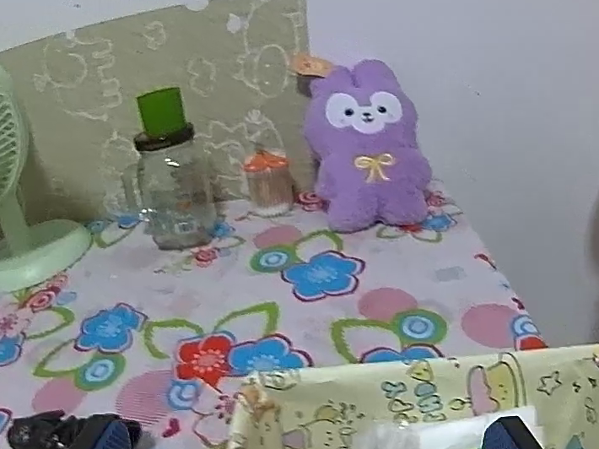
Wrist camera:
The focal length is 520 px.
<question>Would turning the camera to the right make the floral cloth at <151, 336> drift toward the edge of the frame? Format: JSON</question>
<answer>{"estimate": "yes"}</answer>
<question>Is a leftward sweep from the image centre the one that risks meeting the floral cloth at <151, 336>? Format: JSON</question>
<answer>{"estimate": "yes"}</answer>
